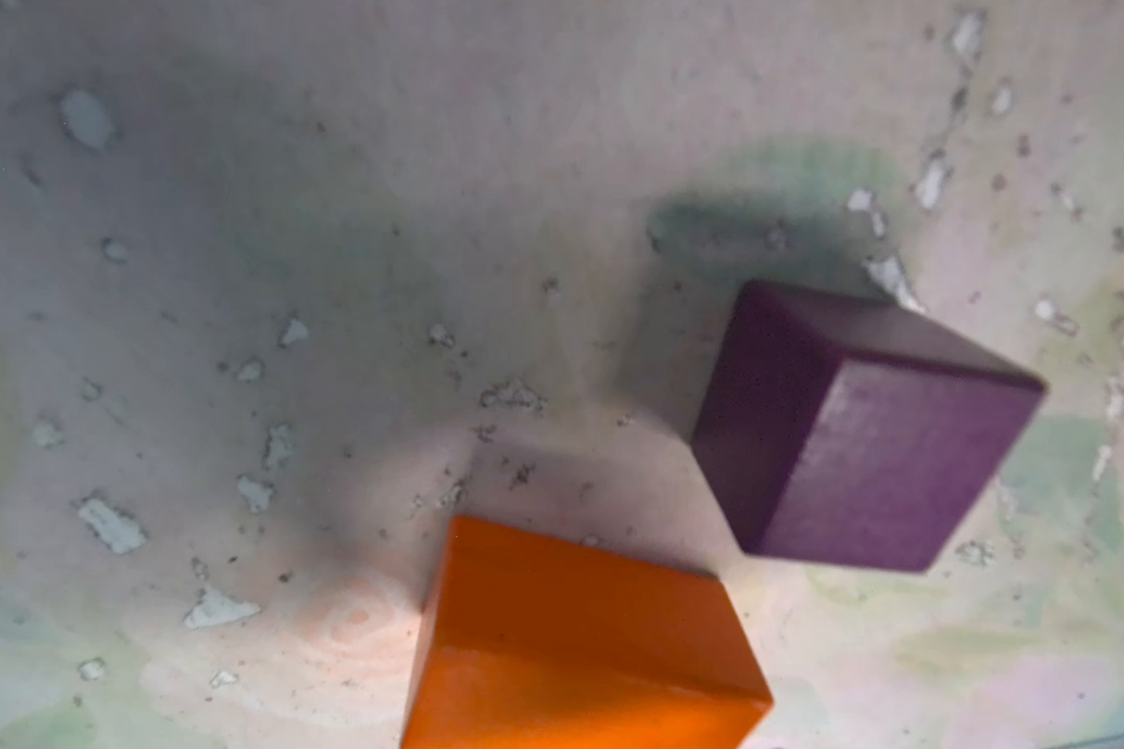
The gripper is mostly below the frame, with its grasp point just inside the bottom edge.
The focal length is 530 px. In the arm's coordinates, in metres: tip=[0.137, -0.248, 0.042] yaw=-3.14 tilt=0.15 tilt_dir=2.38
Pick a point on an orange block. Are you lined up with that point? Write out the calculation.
Orange block: at (584, 659)
Where the gripper would land: (576, 748)
Offset right in the picture ≈ 0.002 m
Offset up in the picture ≈ 0.023 m
Picture right, in the arm's axes = (cos(yaw), sin(yaw)) = (cos(-3.14), sin(-3.14)) = (-1.000, -0.002)
Picture up, in the arm's axes = (-sin(yaw), cos(yaw)) = (0.002, -1.000)
Move = offset right * picture right + offset up * picture up = 0.002 * (-1.000, -0.002) + 0.023 * (0.002, -1.000) = (-0.002, -0.023) m
Target = tip + move = (0.137, -0.248) + (-0.002, -0.023) = (0.135, -0.271) m
Distance to move = sqrt((-0.002)^2 + (-0.023)^2) = 0.023 m
Lined up (within 0.02 m)? 0.023 >= 0.02, so no
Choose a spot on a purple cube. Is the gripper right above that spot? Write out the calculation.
Purple cube: at (861, 430)
Where the gripper would land: (576, 748)
Offset right in the picture ≈ 0.034 m
Offset up in the picture ≈ 0.062 m
Picture right, in the arm's axes = (cos(yaw), sin(yaw)) = (cos(-3.14), sin(-3.14)) = (-1.000, -0.002)
Picture up, in the arm's axes = (-sin(yaw), cos(yaw)) = (0.002, -1.000)
Move = offset right * picture right + offset up * picture up = 0.034 * (-1.000, -0.002) + 0.062 * (0.002, -1.000) = (-0.034, -0.062) m
Target = tip + move = (0.137, -0.248) + (-0.034, -0.062) = (0.103, -0.310) m
Distance to move = sqrt((-0.034)^2 + (-0.062)^2) = 0.071 m
Lined up (within 0.02 m)? 0.071 >= 0.02, so no
